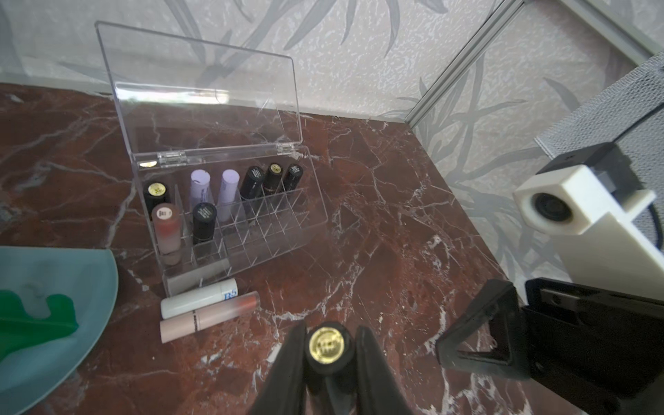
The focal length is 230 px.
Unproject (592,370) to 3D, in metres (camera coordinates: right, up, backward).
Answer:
(0.161, -0.095, -0.143)

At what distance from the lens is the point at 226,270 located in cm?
27.1

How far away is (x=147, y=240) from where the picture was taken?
0.254m

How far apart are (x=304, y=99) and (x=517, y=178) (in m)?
0.553

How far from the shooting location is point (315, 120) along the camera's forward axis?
501 millimetres

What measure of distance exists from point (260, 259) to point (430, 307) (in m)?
0.296

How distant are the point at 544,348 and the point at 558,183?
0.121m

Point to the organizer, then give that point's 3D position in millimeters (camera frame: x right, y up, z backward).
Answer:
[273,233], at (-79, -36, -323)

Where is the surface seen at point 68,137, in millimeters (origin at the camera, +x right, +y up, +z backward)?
(-302, 74, -268)

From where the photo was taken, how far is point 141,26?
31.0 centimetres

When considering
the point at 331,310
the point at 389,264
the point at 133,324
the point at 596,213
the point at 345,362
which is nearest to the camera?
the point at 345,362

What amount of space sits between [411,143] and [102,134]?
0.641 meters

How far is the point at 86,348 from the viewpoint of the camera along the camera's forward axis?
0.187 meters

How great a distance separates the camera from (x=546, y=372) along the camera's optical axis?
164mm

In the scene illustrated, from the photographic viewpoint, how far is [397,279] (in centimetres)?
39.4

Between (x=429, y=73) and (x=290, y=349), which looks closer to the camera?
(x=290, y=349)

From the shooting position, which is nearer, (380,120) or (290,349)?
(290,349)

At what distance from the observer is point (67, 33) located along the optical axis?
28.4 cm
